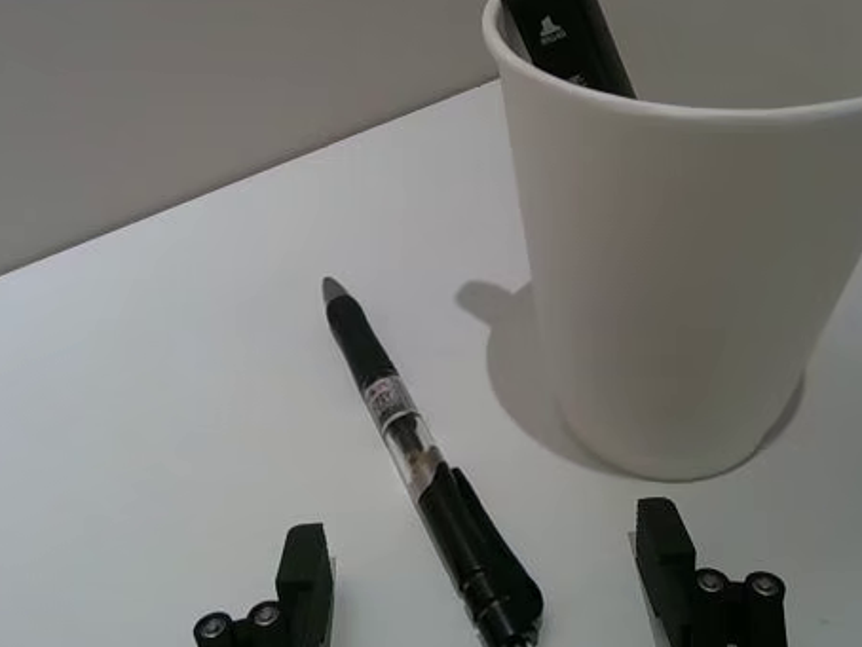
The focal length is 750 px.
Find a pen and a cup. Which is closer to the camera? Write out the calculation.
Pen: at (422, 473), depth ≈ 19.0 cm
Cup: at (735, 207), depth ≈ 12.2 cm
Comparison: 12.2 < 19.0
Closer: cup
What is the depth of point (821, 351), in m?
0.23
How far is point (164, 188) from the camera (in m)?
0.31
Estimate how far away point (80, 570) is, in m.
0.19
